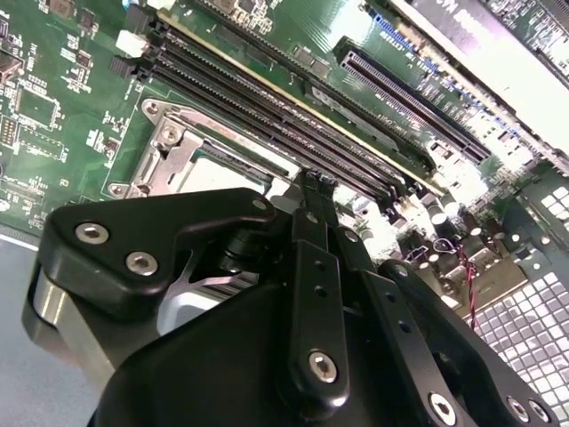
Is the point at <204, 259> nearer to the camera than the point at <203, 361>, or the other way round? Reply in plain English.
Of the point at <203, 361> and the point at <204, 259>, the one in front from the camera's view is the point at <203, 361>.
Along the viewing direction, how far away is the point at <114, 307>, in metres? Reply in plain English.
The estimated depth of the point at <114, 307> from the camera is 0.069 metres.
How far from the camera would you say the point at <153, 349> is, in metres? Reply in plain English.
The photo places the point at <153, 349> at a depth of 0.062 metres.
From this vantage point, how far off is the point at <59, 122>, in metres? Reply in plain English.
The range from the camera to the point at <59, 122> is 0.166 metres.
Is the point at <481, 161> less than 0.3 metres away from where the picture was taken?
Yes.
